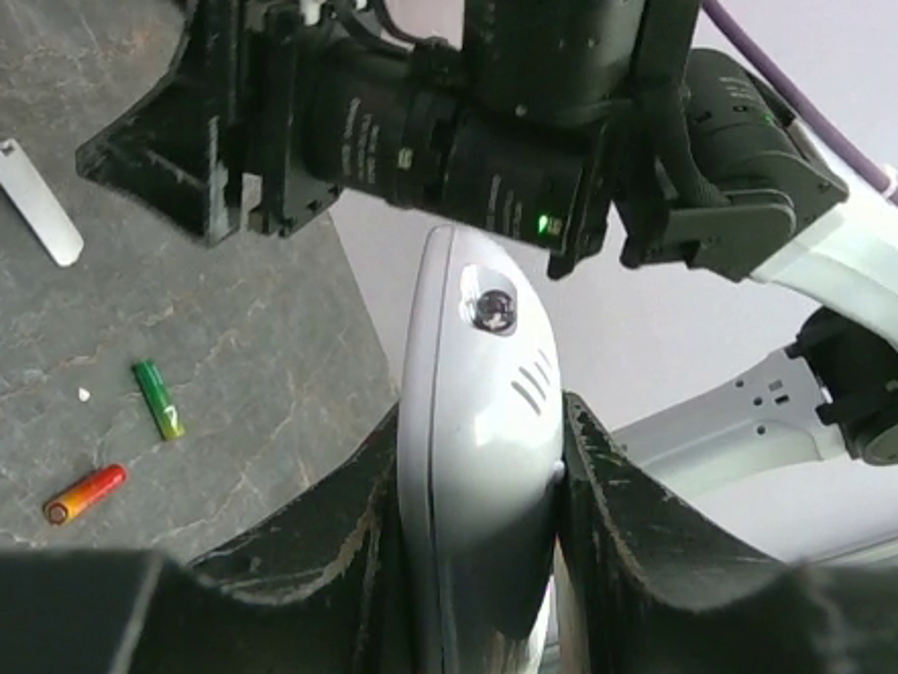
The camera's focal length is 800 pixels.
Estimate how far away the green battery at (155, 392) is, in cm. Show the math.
Real span: about 4.2 cm
Endpoints: (142, 363), (176, 437)
Apparent span = sqrt((176 - 142)^2 + (437 - 363)^2) = 81 px
Depth = focal length * real span / apparent span = 800 * 4.2 / 81 = 41.5 cm
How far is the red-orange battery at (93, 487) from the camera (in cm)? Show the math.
Real span: about 4.0 cm
Endpoints: (47, 519), (123, 468)
Apparent span = sqrt((123 - 47)^2 + (519 - 468)^2) = 92 px
Depth = focal length * real span / apparent span = 800 * 4.0 / 92 = 34.8 cm
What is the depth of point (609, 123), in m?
0.266
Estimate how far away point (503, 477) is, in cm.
9.3
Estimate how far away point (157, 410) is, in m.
0.407
